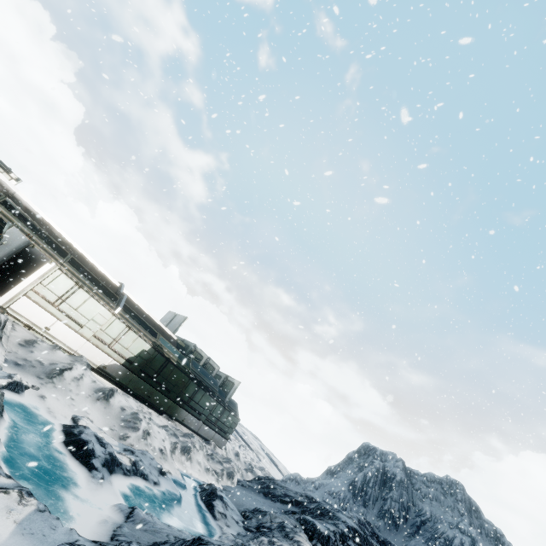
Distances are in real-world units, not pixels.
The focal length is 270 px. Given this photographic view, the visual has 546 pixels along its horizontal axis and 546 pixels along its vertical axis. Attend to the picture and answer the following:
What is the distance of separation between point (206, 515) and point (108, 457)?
491 cm

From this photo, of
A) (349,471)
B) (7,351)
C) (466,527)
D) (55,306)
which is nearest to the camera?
(7,351)

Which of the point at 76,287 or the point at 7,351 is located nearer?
the point at 7,351

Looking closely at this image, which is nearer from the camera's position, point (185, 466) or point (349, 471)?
point (185, 466)

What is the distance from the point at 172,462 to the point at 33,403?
649 cm

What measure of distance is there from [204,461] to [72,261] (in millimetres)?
15153

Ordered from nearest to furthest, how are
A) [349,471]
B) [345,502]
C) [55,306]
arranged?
[55,306]
[345,502]
[349,471]

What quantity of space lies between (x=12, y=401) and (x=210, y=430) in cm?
1606

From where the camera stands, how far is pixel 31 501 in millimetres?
4117

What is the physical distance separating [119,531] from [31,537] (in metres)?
1.91

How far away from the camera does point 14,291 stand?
40.7ft

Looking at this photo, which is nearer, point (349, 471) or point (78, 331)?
point (78, 331)

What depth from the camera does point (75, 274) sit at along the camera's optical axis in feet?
47.1

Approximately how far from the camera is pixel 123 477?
7.70m

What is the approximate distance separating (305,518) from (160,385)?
36.1 feet

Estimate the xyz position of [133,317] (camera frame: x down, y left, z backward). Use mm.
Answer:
(3527, 10985, -21500)

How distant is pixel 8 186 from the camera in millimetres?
13914

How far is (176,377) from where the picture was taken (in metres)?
18.6

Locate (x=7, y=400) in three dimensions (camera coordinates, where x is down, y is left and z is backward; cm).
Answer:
(354, 738, -759)

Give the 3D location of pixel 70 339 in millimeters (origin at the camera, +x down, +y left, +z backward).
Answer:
(3431, 10379, -13984)

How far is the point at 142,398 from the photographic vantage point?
55.8ft

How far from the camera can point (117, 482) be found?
23.9ft

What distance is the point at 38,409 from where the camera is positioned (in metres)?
8.25
